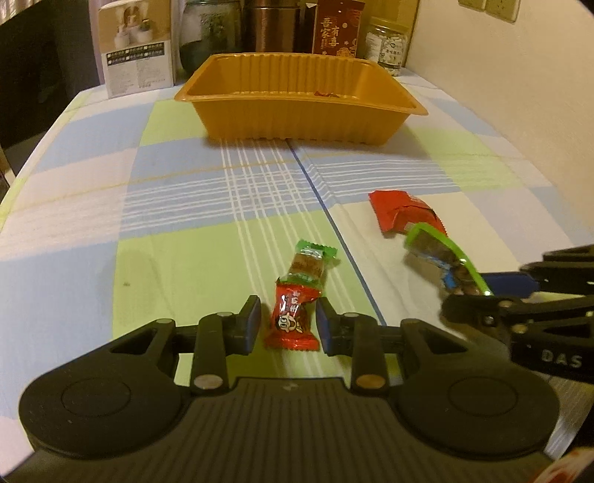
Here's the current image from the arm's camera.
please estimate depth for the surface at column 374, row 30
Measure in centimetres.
49.1 centimetres.
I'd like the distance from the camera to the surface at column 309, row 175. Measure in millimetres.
271 millimetres.
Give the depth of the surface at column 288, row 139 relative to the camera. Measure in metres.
0.314 metres.
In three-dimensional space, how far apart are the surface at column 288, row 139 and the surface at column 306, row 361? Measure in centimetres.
24.8 centimetres.
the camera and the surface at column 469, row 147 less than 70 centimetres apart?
Yes.
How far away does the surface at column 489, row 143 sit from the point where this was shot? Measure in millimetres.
388 millimetres.
